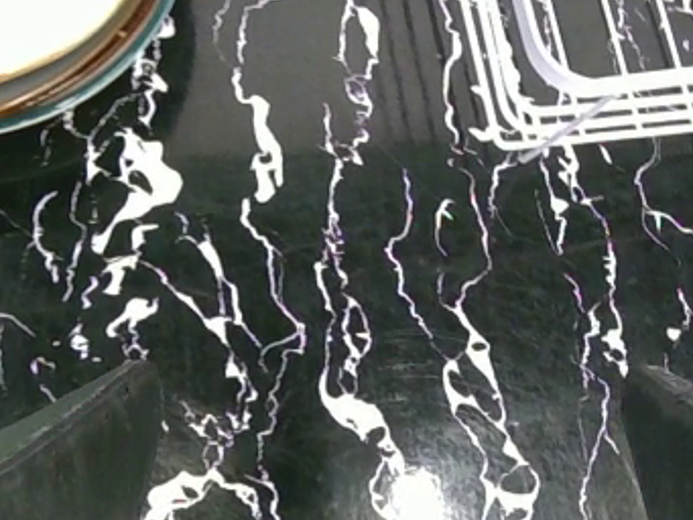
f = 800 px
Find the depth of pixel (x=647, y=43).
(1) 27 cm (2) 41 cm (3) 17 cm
(2) 41 cm
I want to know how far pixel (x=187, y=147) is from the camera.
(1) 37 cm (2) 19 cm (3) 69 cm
(1) 37 cm
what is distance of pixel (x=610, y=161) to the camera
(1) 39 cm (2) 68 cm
(1) 39 cm
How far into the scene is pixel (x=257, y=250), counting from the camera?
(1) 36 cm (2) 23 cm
(1) 36 cm
